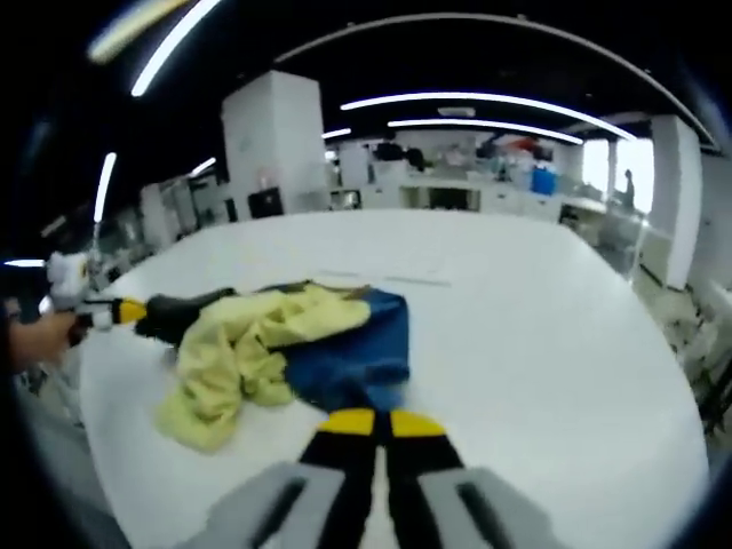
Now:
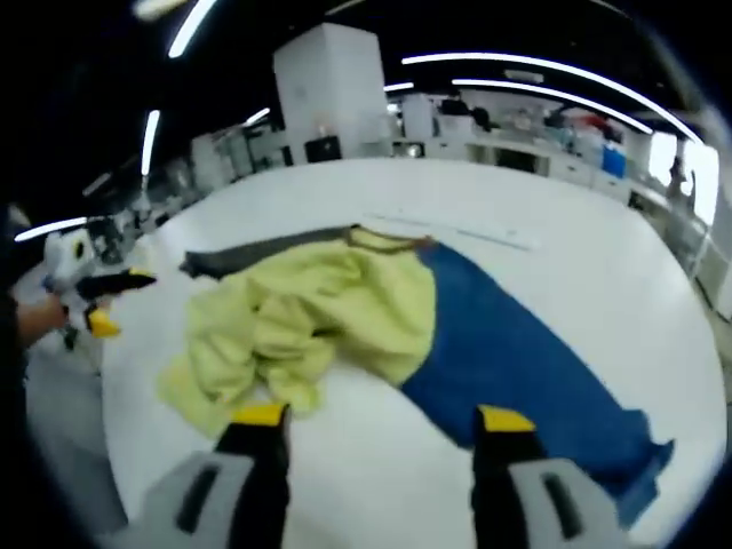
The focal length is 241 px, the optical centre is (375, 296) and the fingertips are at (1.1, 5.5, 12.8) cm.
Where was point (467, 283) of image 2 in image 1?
[394, 317]
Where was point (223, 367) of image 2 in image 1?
[218, 395]
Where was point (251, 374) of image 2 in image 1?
[239, 398]
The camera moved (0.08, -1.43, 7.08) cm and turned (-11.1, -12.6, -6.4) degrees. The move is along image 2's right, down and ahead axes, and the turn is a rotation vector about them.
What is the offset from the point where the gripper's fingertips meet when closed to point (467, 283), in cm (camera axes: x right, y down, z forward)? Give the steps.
In image 1: (394, 317)
Lens distortion: too large to triangulate
Estimated depth ≈ 23.8 cm
Right of the camera ≈ 9.5 cm
Down from the camera ≈ -1.4 cm
Offset = (right, down, depth) − fingertips = (9.5, -1.4, 23.8) − (1.1, 5.5, 12.8) = (8.4, -6.9, 11.0) cm
Would closing now pinch that exact spot? no
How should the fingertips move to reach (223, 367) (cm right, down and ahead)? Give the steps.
In image 1: (218, 395)
Lens distortion: too large to triangulate
Estimated depth ≈ 15.2 cm
Right of the camera ≈ -11.6 cm
Down from the camera ≈ 5.5 cm
Offset = (right, down, depth) − fingertips = (-11.6, 5.5, 15.2) − (1.1, 5.5, 12.8) = (-12.7, 0.0, 2.4) cm
Would closing now pinch that exact spot? no
